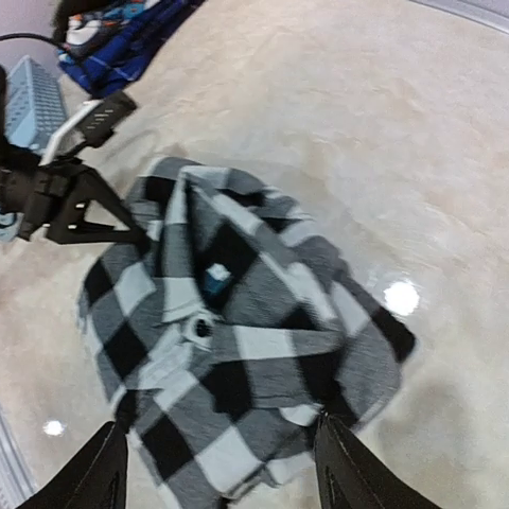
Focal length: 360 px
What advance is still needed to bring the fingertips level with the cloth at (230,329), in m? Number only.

0.112

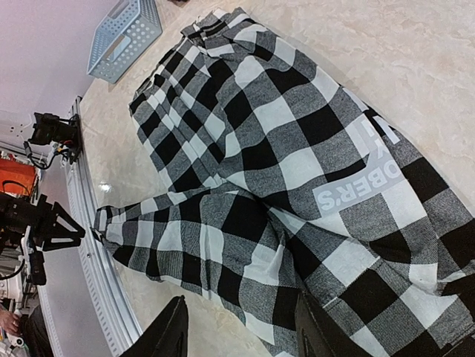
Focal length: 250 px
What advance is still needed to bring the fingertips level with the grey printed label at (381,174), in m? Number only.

0.105

